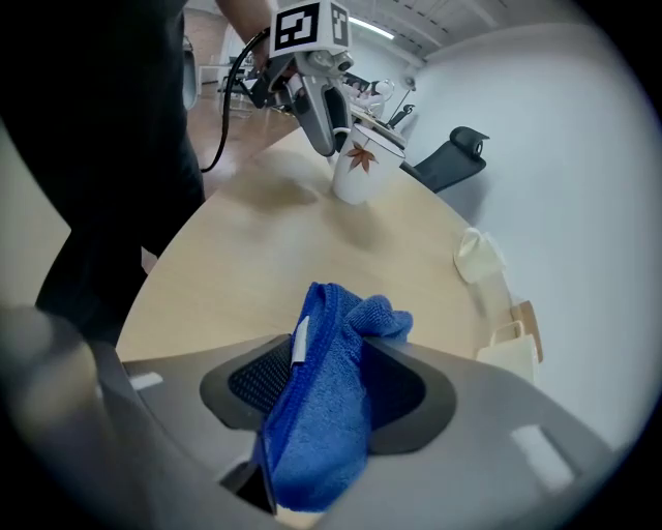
Question: Work out which of point (299, 305) and point (328, 202) is closer to the camera.
a: point (328, 202) b: point (299, 305)
Answer: b

Question: When you look at this picture and think about how far things are from the camera, which would you say is nearer, point (396, 136) or point (307, 115)?
a: point (396, 136) b: point (307, 115)
Answer: b

Question: What's the distance from my viewpoint to point (347, 270)?
a: 7 inches b: 5 inches
Answer: a

Question: Tell me how far into the scene point (301, 172) sits, measured from the camera.
a: 9 inches b: 13 inches
Answer: a

Question: What is the depth value of point (371, 239)?
a: 8 inches b: 13 inches
Answer: a

